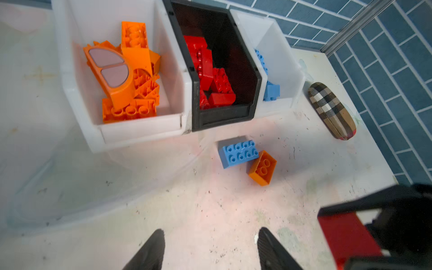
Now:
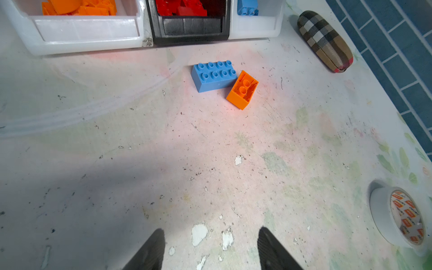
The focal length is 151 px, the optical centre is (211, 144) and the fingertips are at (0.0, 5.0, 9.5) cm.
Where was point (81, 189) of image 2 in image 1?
out of view
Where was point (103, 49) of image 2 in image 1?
[150, 140]
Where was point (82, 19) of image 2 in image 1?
[138, 122]
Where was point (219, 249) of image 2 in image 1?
out of view
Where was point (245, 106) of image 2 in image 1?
[265, 185]
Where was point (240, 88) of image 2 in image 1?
[261, 169]
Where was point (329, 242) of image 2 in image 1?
out of view
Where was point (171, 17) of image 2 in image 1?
[209, 110]
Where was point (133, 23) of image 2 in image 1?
[178, 120]
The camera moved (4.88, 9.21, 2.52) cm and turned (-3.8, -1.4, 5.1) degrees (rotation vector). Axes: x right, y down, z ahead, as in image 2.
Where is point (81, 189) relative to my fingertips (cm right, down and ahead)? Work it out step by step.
Same point in image 1: out of view, so can't triangulate
Depth ≈ 14.8 cm
Right of the camera ≈ -12.7 cm
Down from the camera ≈ 4.1 cm
From the fingertips = (right, down, depth) - fingertips = (-12.7, 4.1, 14.8) - (0.0, 5.0, 9.5) = (-12.7, -0.9, 5.3) cm
Between the fingers? no
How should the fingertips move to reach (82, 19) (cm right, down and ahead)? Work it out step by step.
Same point in image 1: (138, 122)
Lens distortion: small
Without the rotation = (138, 122) rotated by (3.8, 1.4, -5.1) degrees = (140, 118)
Shift in y = 118 - 19 = 99 px
Pixels from centre = 118 - 144 = -26 px
Depth = (focal length * move down - pixels from centre * move ahead) / shift = (151 * 9.21 - (-26) * 2.52) / 99 = (1390.71 - (-65.52)) / 99 = 1456.23 / 99 = 14.7 cm
Right of the camera ≈ -12.5 cm
Down from the camera ≈ -11.4 cm
From the fingertips = (right, down, depth) - fingertips = (-12.5, -11.4, 14.7) - (0.0, 5.0, 9.5) = (-12.5, -16.4, 5.2) cm
Between the fingers? no
